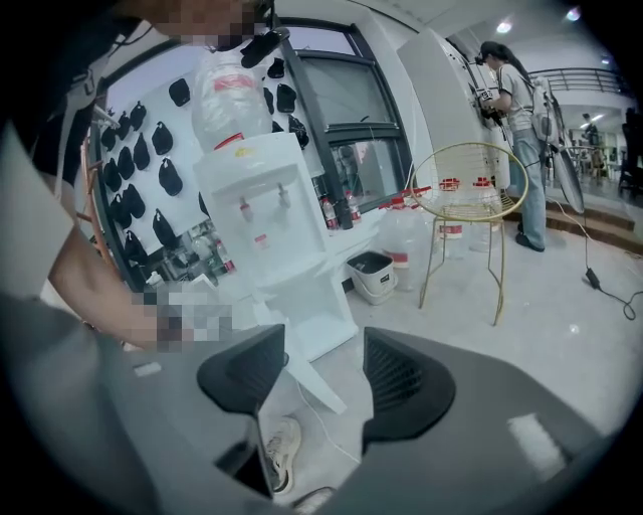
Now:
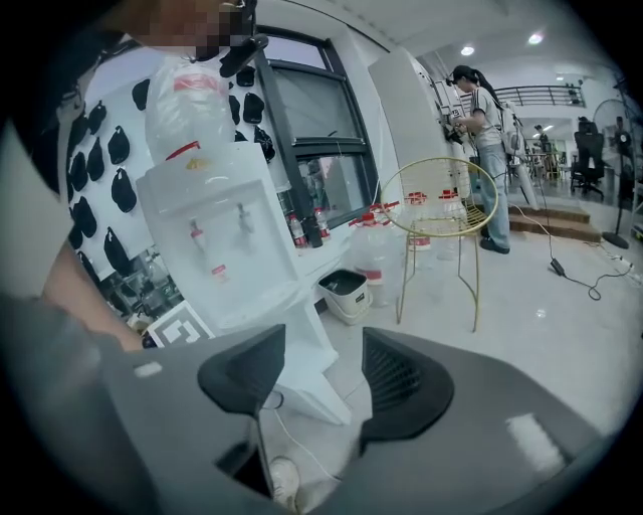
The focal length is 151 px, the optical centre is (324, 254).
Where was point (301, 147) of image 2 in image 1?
[334, 133]
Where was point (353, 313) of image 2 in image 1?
[377, 292]
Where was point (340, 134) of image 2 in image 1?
[372, 119]
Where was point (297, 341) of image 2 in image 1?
[322, 313]
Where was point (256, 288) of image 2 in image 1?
[290, 256]
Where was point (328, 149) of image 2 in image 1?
[360, 134]
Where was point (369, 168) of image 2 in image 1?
[403, 153]
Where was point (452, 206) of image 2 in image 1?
[485, 194]
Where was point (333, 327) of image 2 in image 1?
[357, 304]
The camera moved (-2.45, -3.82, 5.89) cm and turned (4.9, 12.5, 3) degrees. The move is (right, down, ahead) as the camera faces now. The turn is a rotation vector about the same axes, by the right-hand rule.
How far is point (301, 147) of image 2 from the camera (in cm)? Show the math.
In image 1: (334, 133)
Lens distortion: too large to triangulate
Depth: about 99.2 cm
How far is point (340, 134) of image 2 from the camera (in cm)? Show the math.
In image 1: (372, 119)
Lens distortion: too large to triangulate
Depth: about 119.4 cm
